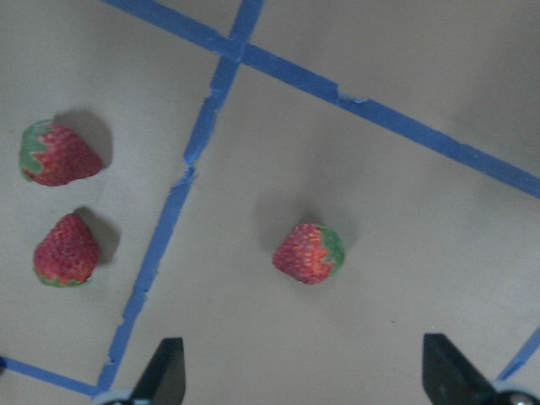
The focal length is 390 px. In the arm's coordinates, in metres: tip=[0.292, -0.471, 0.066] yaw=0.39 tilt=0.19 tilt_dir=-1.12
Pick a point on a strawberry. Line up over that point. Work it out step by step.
Strawberry: at (310, 255)
Going straight down, the gripper lands at: (291, 266)
Error right in the picture ≈ 0.008 m
Error up in the picture ≈ 0.020 m
Picture right, in the arm's axes = (cos(yaw), sin(yaw)) = (cos(0.39), sin(0.39)) = (0.925, 0.380)
Picture up, in the arm's axes = (-sin(yaw), cos(yaw)) = (-0.380, 0.925)
Move = error right × picture right + error up × picture up = 0.008 × (0.925, 0.380) + 0.020 × (-0.380, 0.925) = (0.000, 0.022) m
Target = tip + move = (0.292, -0.471) + (0.000, 0.022) = (0.292, -0.449) m
Length of the move = √(0.000² + 0.022²) = 0.022 m
Lined up before moving (within 0.02 m)? 0.022 ≥ 0.02, so no
